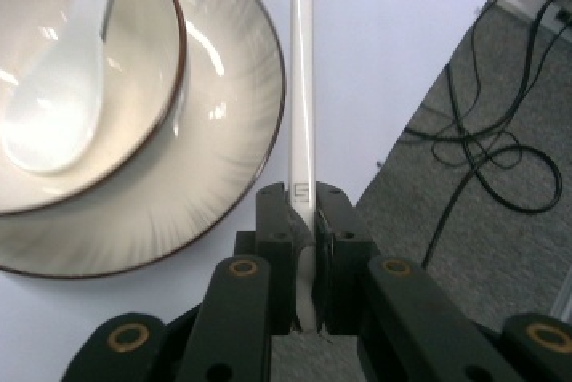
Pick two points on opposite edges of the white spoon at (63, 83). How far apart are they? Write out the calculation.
Physical size ≈ 3.4 cm
Edge pixels: (32, 67), (99, 101)
Size in the image = √((99 − 32)² + (101 − 67)²) = 75 px
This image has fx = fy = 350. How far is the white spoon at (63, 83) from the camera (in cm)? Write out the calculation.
Distance = focal length × physical size ÷ size in the image = 350 × 3.4 ÷ 75 = 15.9 cm
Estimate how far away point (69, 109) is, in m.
0.156
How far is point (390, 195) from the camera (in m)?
0.882
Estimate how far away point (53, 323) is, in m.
0.166
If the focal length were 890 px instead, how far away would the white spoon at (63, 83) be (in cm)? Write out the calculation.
Distance = focal length × physical size ÷ size in the image = 890 × 3.4 ÷ 75 = 40.3 cm
